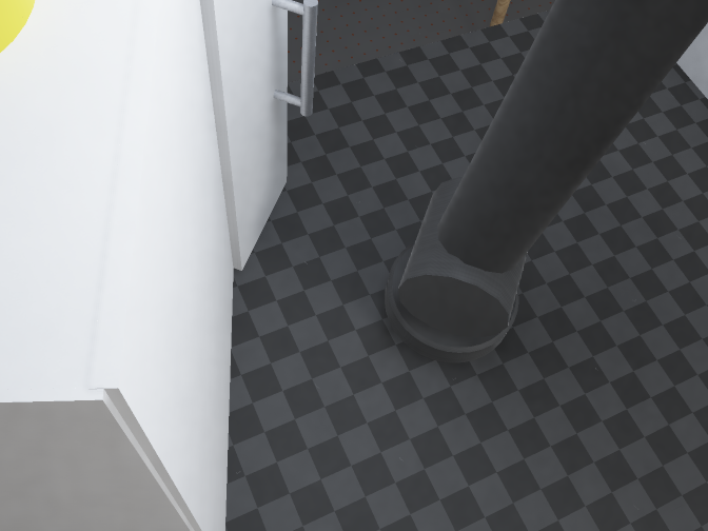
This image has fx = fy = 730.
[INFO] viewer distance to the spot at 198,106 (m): 0.45
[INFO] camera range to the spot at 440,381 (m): 0.72
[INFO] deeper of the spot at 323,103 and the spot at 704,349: spot at 323,103
